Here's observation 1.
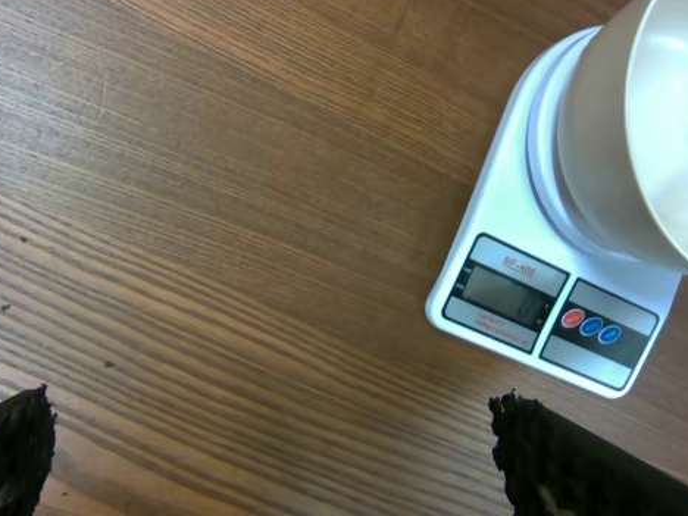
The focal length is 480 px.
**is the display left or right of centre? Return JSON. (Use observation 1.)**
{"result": "right"}

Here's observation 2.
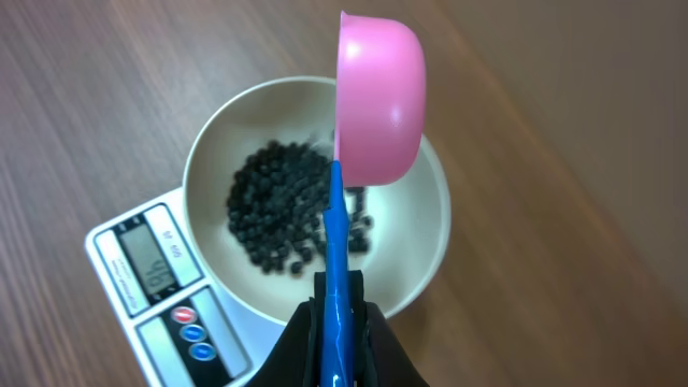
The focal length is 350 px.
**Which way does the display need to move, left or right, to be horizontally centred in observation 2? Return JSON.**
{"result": "right"}

